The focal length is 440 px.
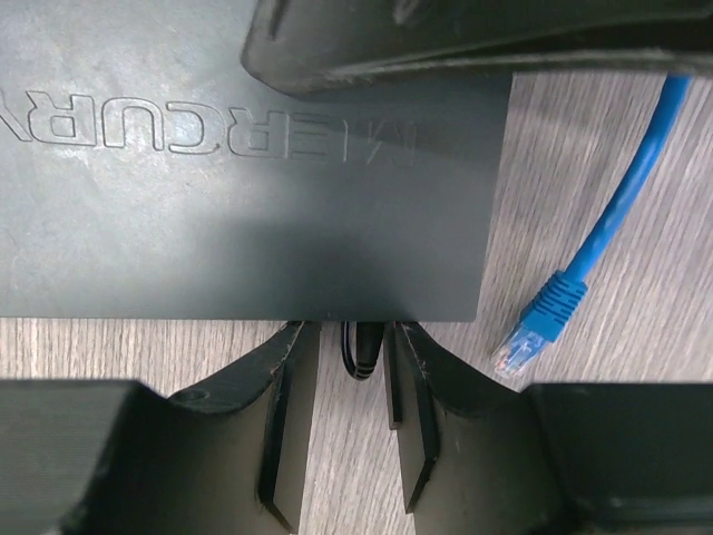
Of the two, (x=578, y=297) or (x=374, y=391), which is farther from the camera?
(x=374, y=391)

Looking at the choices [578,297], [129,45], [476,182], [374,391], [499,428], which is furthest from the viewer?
[374,391]

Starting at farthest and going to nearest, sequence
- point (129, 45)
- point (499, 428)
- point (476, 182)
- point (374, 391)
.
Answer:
point (374, 391) > point (476, 182) > point (129, 45) > point (499, 428)

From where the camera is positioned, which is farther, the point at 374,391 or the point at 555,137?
the point at 374,391

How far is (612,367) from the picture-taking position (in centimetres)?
18.0

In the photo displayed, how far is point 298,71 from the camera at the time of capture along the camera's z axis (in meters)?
0.09

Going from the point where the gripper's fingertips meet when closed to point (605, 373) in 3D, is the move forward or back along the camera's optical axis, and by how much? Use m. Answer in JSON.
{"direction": "forward", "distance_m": 0.031}

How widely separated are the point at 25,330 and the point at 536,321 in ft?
0.56

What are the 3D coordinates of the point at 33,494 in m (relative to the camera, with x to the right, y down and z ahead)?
(-0.022, 0.016, 0.030)

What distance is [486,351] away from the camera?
16.9 cm

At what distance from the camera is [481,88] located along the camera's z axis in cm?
11.4

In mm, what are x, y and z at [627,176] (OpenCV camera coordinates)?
(82, -28, 132)

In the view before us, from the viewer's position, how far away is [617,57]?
0.07 meters

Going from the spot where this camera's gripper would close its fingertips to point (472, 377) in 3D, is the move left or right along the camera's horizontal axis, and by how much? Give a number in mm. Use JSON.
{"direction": "right", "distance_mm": 26}

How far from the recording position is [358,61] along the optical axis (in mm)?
86

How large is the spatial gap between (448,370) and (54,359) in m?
0.14

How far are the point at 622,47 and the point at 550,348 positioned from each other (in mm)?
129

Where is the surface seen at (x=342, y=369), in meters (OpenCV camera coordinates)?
(-0.006, 0.038, 0.163)

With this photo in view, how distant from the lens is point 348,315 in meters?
0.12

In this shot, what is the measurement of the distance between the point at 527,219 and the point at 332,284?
0.258ft

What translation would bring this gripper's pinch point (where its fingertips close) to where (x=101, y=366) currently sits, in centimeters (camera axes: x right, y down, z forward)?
(-8.6, 1.6, 0.0)

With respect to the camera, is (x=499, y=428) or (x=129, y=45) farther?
(x=129, y=45)

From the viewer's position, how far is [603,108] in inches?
5.77

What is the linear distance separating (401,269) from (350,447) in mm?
89

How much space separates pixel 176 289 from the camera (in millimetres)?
114

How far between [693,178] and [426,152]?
114mm

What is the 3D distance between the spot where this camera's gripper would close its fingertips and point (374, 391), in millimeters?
36
